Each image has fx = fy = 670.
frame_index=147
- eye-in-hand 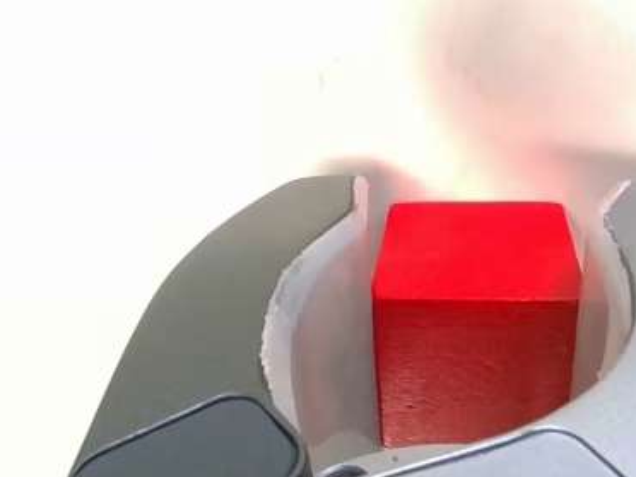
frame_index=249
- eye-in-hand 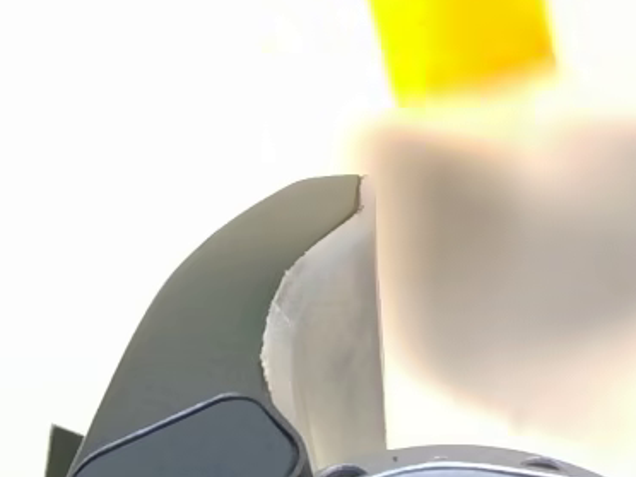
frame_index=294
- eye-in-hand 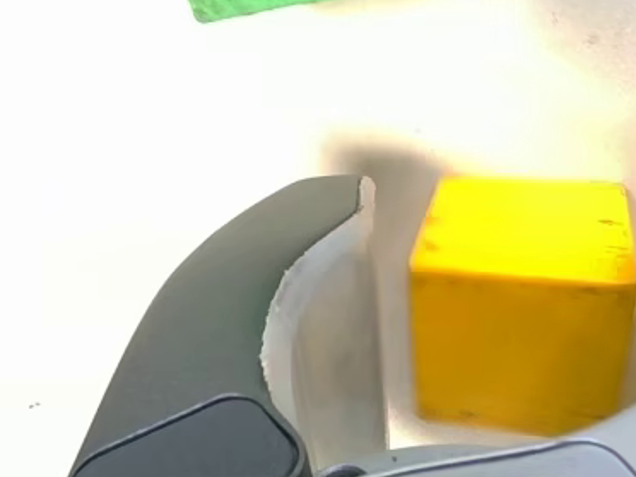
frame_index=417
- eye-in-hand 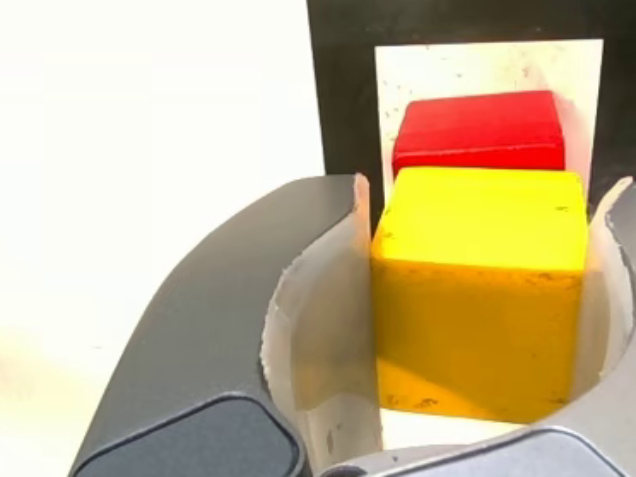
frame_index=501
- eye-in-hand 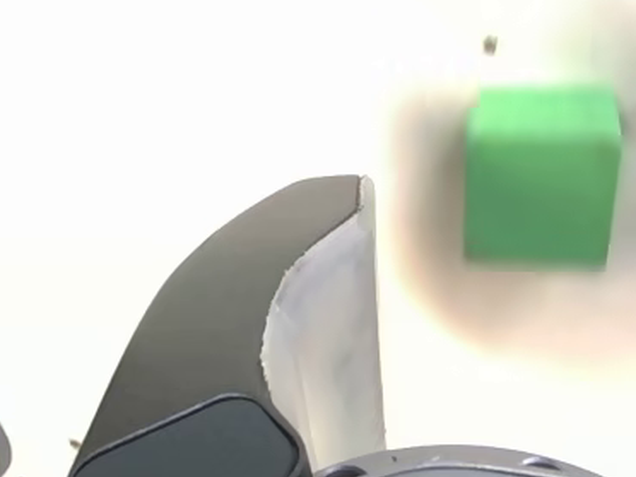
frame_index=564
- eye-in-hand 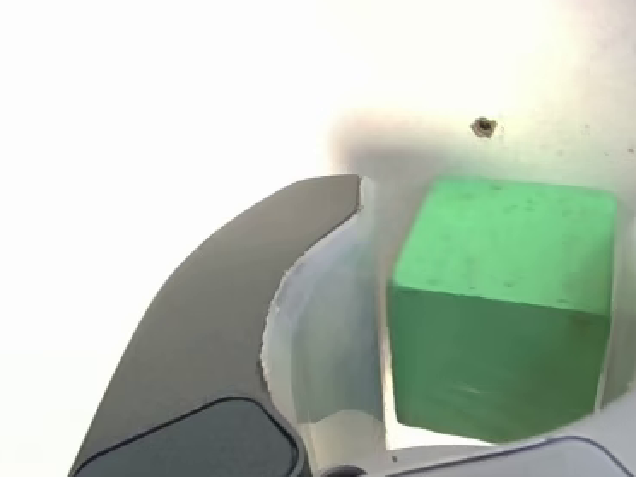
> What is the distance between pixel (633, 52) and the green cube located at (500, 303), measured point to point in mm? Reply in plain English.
I'd say 54mm.
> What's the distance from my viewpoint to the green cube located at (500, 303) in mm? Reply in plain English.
111mm or so.
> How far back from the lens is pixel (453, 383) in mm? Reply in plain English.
Looks like 122mm.
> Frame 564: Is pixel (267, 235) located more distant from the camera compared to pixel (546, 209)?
no
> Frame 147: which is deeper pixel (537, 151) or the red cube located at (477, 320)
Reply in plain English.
Pixel (537, 151), I'd say.
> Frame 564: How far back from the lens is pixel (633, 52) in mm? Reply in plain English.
Approximately 120mm.
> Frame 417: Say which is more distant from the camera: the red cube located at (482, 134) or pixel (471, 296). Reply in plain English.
The red cube located at (482, 134).
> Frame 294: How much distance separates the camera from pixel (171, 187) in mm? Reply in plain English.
Its depth is about 182mm.
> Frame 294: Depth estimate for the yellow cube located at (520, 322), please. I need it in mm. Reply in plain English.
Depth: 114mm.
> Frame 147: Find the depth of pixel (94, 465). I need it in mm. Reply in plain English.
Maybe 71mm.
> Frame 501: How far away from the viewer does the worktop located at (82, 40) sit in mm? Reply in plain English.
Around 240mm.
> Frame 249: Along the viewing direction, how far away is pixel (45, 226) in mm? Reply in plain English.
Estimated at 257mm.
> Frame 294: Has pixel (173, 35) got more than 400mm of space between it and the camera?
no
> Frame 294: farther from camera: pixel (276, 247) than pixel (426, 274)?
no
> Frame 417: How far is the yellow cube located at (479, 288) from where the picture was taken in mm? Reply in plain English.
The yellow cube located at (479, 288) sits about 114mm away.
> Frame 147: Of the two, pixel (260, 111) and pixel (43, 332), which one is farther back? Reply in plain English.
Pixel (43, 332) is farther.
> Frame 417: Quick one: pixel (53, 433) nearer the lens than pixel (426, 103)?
no
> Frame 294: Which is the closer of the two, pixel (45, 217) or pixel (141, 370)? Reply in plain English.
Pixel (141, 370) sits closer.
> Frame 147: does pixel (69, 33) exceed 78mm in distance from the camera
yes
